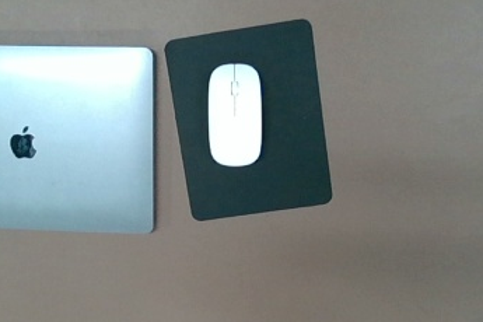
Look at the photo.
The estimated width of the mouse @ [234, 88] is 5.7 centimetres.
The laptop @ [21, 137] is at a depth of 62.3 centimetres.
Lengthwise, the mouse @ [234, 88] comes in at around 11.2 centimetres.
